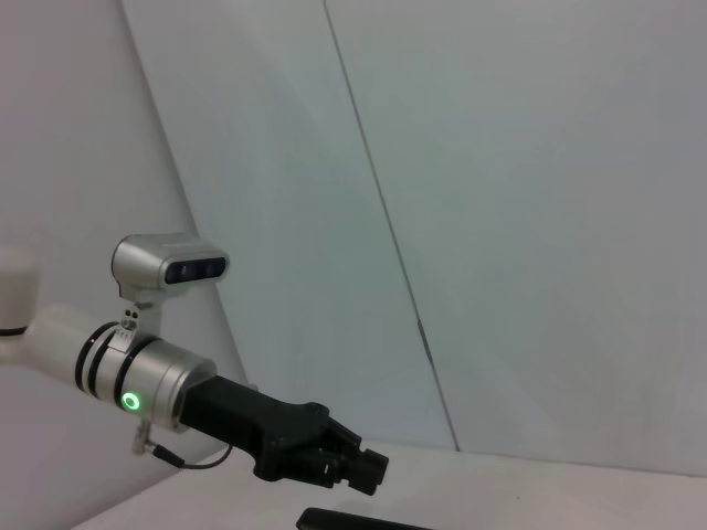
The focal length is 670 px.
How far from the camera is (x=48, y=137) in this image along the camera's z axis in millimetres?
965

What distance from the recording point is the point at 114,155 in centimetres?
102.9

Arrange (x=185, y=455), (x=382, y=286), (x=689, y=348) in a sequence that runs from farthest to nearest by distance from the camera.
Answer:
(x=185, y=455), (x=382, y=286), (x=689, y=348)

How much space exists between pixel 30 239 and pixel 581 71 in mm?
748

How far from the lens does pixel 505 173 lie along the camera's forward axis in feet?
2.107

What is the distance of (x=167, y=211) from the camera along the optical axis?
3.527ft

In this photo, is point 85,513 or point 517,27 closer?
point 517,27

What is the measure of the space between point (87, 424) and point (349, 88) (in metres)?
0.589

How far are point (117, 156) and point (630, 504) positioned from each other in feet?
2.765

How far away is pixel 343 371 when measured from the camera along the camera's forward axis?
0.914 m

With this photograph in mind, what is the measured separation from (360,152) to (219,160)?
30.1 cm

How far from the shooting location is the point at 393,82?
0.723 metres

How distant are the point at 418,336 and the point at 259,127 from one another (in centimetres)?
36.7

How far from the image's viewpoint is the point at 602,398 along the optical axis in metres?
0.628

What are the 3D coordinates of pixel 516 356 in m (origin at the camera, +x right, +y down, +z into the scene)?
(0.159, 0.092, 0.687)

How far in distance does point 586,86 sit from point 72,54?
77.7 centimetres

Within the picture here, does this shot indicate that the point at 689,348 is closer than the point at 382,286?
Yes

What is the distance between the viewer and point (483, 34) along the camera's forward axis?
2.045ft

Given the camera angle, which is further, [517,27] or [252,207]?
[252,207]

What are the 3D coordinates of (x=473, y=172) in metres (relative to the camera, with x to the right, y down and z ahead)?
(0.112, -0.094, 0.669)

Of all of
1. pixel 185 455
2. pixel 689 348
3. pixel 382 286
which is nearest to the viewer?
pixel 689 348

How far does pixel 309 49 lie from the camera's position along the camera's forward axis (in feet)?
2.666

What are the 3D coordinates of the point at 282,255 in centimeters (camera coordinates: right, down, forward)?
(-11.2, -1.6, 95.0)
